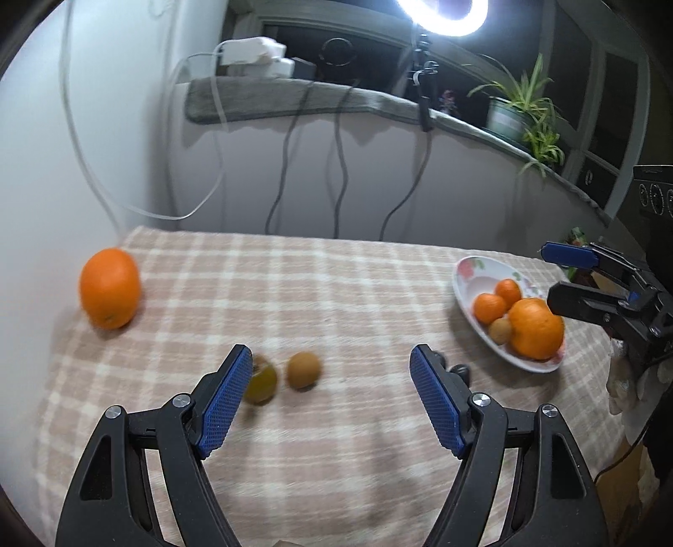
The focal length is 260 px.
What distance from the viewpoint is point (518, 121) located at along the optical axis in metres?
0.425

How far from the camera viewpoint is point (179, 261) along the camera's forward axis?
250 millimetres

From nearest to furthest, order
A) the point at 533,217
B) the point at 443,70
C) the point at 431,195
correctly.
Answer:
the point at 431,195 < the point at 533,217 < the point at 443,70

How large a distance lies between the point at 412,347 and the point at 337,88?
0.398 m

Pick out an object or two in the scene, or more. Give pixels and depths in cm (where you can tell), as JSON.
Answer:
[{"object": "green fruit", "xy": [262, 381], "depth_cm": 15.4}, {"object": "floral plate", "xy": [466, 277], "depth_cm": 27.9}, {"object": "brown fruit", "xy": [303, 369], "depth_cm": 17.1}, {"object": "potted plant", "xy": [517, 114], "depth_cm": 41.5}, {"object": "white wall", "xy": [62, 168]}]

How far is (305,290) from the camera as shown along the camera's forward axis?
0.827ft

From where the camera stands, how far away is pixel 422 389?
0.324ft

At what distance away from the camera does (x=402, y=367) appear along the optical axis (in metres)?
0.205

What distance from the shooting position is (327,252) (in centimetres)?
30.5

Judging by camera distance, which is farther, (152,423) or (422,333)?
(422,333)

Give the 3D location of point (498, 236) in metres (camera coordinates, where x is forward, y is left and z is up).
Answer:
(0.611, -0.470, 0.122)

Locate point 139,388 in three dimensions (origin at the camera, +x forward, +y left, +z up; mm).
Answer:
(143, 144, -82)

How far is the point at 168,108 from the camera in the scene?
302 millimetres

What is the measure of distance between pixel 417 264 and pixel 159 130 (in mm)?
471

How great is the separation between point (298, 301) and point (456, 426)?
0.192m

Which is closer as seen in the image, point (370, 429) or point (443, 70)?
point (370, 429)

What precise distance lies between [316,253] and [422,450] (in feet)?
0.755

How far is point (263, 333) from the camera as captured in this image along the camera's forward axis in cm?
20.8
